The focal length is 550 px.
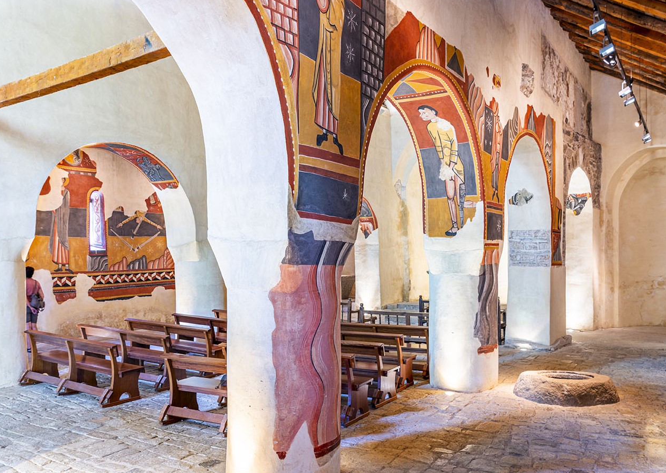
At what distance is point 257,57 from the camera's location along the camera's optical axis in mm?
3884

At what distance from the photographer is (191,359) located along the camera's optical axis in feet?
18.5

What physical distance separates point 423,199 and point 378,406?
2885mm

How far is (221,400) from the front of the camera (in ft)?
21.7

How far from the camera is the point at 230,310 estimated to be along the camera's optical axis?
13.8 ft

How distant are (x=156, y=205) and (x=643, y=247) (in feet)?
44.1

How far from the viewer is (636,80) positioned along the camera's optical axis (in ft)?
42.5

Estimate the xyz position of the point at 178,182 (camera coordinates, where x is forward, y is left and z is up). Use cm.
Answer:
(999, 283, 99)

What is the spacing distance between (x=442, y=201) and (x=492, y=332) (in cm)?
202

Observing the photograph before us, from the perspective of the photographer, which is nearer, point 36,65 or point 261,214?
point 261,214

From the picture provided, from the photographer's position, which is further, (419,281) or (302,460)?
(419,281)

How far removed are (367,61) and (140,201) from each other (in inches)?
402

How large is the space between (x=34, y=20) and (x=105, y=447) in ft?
20.1

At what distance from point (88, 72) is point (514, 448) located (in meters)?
5.73

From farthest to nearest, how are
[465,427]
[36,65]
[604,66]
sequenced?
1. [604,66]
2. [36,65]
3. [465,427]

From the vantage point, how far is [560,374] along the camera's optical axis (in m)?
7.54

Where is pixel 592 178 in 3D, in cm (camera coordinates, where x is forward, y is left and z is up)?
(1390, -661, 148)

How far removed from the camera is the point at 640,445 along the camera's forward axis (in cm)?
547

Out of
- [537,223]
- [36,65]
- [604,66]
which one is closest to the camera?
[36,65]

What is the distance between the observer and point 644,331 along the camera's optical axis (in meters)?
14.2

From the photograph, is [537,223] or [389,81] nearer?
[389,81]

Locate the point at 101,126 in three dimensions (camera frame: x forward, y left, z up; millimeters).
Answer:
(8779, 3716, 1771)

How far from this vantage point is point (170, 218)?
34.0 feet
